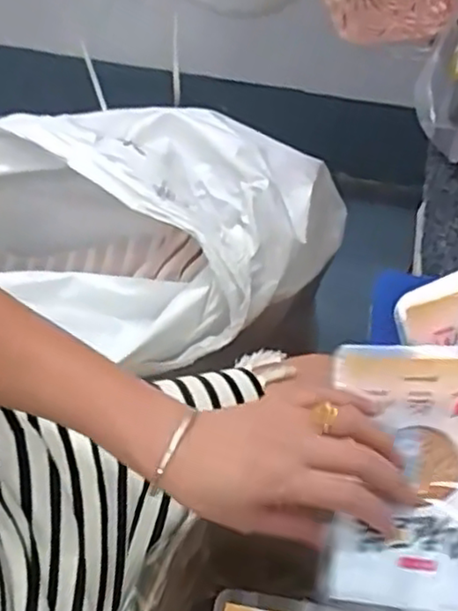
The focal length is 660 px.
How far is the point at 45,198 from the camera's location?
0.894 meters

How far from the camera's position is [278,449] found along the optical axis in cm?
36.5

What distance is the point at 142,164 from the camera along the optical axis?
27.59 inches

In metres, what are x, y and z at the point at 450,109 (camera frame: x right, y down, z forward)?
(0.166, -0.144, 0.515)

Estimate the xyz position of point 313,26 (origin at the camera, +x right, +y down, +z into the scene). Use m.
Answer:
(0.131, -0.430, 1.087)

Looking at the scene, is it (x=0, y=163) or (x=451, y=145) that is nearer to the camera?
(x=451, y=145)

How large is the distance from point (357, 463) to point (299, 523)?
0.055m

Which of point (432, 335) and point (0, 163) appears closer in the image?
point (432, 335)

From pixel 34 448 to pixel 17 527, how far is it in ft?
0.199

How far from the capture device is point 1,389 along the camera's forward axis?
39.1cm

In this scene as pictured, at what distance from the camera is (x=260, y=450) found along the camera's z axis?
14.38 inches

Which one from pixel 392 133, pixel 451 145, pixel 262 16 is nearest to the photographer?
pixel 451 145

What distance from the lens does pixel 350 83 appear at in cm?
116.5

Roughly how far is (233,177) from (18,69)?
2.453 ft

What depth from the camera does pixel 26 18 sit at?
4.001ft

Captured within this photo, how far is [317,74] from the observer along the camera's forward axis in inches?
45.64

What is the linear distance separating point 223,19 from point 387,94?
0.975ft

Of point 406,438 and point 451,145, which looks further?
point 451,145

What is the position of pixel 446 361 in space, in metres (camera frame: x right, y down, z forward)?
(0.137, 0.036, 0.417)

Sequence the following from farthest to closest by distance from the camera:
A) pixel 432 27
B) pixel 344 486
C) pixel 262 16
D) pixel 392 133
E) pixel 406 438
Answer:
pixel 392 133
pixel 262 16
pixel 432 27
pixel 406 438
pixel 344 486

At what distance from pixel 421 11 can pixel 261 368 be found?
32.4 centimetres

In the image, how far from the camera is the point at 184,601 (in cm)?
55.0

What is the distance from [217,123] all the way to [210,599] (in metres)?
0.498
